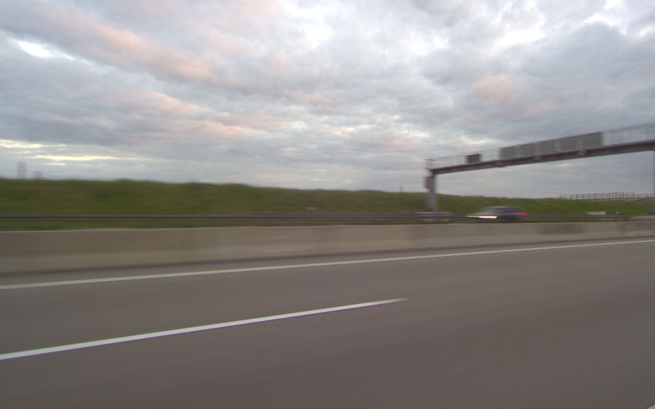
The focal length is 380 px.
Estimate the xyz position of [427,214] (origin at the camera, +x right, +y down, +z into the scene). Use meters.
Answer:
(9.91, 0.91, 36.82)

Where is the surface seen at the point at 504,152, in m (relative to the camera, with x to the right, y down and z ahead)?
(16.50, -4.66, 34.35)

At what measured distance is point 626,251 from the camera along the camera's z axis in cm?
1280

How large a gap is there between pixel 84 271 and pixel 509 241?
13908 millimetres

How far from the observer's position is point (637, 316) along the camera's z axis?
5.15 metres

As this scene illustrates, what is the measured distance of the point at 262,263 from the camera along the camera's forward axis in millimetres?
9204

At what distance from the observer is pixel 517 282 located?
24.4 ft

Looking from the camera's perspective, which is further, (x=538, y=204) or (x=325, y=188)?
(x=538, y=204)

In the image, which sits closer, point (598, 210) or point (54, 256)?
point (54, 256)

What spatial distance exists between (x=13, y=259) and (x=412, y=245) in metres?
10.1

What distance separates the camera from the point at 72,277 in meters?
7.36

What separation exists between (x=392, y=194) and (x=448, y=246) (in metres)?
30.9

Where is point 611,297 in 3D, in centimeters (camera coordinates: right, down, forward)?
(489, 154, 628)

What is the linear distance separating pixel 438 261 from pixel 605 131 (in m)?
24.1

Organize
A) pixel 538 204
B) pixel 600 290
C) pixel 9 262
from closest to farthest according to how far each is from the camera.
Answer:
pixel 600 290 → pixel 9 262 → pixel 538 204

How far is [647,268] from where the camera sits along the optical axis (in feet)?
30.5

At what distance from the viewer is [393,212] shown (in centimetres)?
3990

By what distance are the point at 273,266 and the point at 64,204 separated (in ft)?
81.5

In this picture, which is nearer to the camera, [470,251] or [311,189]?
[470,251]

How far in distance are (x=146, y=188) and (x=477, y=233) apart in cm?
2670

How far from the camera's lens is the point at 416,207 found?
42.5m

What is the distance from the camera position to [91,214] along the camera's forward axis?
2693 centimetres

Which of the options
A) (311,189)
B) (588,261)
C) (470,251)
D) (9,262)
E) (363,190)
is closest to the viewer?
(9,262)
